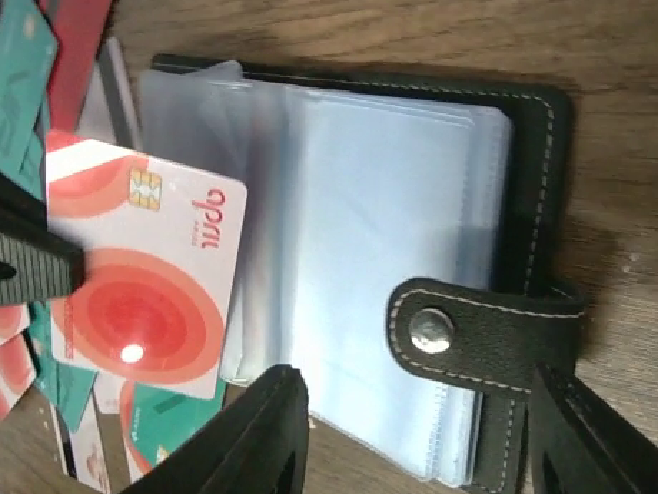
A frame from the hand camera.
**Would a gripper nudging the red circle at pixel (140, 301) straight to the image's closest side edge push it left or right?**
Left

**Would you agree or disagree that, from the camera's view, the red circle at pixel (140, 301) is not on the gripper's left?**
Disagree

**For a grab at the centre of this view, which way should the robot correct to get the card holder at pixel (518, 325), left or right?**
Right

